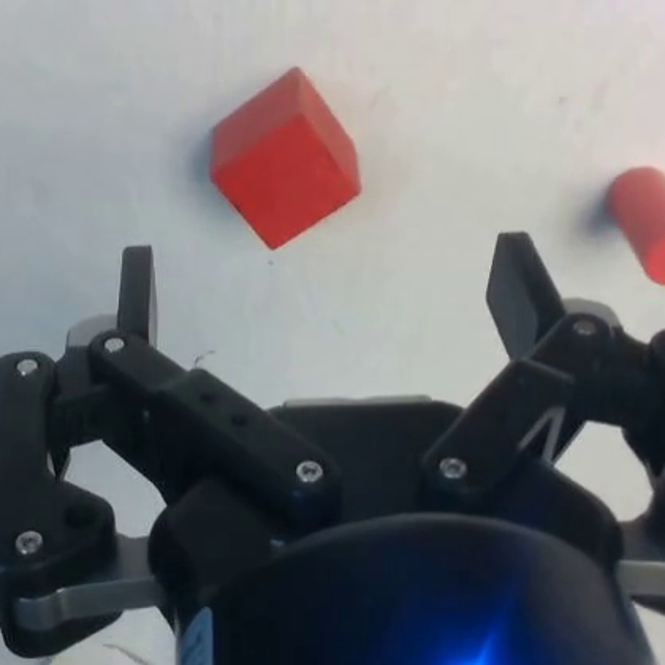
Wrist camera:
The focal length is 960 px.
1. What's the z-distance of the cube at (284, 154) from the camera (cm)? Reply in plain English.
The cube at (284, 154) has a depth from the camera of 41 cm.
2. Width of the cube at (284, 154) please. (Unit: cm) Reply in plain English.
The real width of the cube at (284, 154) is roughly 6 cm.
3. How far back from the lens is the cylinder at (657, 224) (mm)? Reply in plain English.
The cylinder at (657, 224) has a depth from the camera of 429 mm.
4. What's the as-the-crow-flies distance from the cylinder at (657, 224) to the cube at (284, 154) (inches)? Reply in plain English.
Between the cylinder at (657, 224) and the cube at (284, 154), the distance is 7 in.
